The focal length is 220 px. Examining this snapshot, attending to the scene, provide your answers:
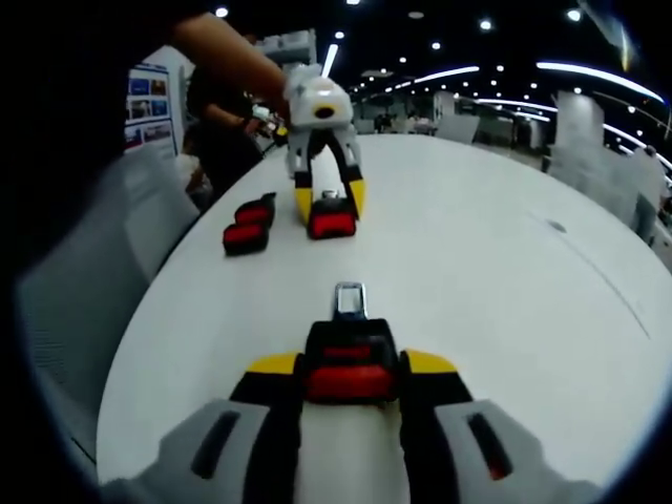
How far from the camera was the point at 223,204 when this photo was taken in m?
0.405

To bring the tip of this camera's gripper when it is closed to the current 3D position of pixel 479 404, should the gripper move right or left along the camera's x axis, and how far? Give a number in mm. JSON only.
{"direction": "right", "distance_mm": 43}

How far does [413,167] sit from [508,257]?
40.5 centimetres

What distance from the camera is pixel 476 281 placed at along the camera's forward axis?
0.175m

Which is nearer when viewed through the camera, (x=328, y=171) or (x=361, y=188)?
(x=361, y=188)

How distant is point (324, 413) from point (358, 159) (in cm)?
27.8

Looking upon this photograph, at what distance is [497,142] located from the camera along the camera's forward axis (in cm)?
389.4

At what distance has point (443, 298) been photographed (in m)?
0.164

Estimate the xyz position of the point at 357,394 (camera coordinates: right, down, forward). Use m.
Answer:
(0.007, 0.067, 0.094)

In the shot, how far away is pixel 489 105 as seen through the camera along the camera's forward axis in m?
3.676

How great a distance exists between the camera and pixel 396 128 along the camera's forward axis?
4.309 metres

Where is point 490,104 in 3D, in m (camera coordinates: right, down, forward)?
(3.711, -3.864, 3.637)

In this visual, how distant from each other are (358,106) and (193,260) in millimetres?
6226

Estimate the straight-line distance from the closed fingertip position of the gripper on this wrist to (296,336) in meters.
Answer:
0.043

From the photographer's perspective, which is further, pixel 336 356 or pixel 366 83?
pixel 366 83

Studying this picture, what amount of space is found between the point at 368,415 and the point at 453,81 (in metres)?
6.595

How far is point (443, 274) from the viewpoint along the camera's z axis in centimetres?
18.7

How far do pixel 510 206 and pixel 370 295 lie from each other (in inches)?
13.56

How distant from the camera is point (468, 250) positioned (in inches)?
8.44

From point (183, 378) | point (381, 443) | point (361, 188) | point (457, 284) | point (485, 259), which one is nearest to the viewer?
point (381, 443)

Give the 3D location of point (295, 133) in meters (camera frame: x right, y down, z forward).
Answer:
(-0.063, -0.162, 0.254)

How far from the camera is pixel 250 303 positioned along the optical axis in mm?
174

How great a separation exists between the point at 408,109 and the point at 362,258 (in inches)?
249.70

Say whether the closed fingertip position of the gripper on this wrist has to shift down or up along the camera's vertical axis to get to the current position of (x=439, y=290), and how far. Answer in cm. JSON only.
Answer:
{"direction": "up", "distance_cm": 3.5}

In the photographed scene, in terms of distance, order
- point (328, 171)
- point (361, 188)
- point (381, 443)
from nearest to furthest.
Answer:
point (381, 443)
point (361, 188)
point (328, 171)

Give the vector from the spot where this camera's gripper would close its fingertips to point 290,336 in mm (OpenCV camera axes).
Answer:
(-41, -6, 20)

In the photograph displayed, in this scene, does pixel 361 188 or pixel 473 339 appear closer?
pixel 473 339
